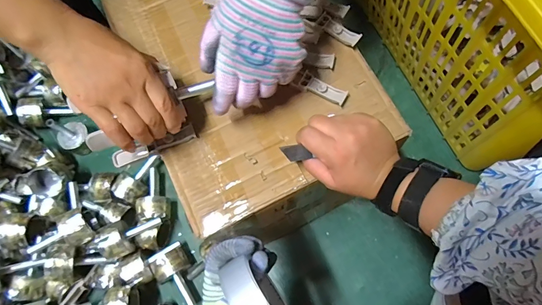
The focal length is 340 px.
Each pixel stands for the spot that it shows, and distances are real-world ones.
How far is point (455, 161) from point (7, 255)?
2.836 feet

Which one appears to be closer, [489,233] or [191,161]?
[489,233]

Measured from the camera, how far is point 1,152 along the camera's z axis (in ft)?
2.33

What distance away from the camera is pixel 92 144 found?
0.35 metres

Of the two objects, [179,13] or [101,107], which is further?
[179,13]

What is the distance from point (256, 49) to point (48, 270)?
0.54 metres

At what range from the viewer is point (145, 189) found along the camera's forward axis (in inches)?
27.60

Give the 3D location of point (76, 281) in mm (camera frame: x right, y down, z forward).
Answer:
(-350, 234, 636)

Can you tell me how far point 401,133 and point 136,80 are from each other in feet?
0.95

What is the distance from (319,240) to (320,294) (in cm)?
10.0

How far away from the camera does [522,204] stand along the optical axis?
0.833 ft

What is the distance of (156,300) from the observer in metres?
0.67

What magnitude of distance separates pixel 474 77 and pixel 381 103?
211 millimetres

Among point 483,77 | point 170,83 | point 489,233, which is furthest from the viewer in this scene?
point 483,77

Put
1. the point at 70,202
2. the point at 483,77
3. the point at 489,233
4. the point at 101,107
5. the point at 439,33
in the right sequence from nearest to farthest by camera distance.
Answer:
the point at 489,233, the point at 101,107, the point at 483,77, the point at 439,33, the point at 70,202

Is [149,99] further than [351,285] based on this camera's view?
No

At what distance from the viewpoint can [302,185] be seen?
38.0 centimetres

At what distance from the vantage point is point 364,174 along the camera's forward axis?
13.62 inches

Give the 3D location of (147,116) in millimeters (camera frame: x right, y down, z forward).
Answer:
(-120, -35, 344)

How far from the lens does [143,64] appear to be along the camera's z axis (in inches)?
13.23

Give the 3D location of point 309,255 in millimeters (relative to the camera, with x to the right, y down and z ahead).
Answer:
(78, 201, 652)

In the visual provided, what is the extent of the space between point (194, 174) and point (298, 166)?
0.12 metres

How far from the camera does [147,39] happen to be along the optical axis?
0.47 meters
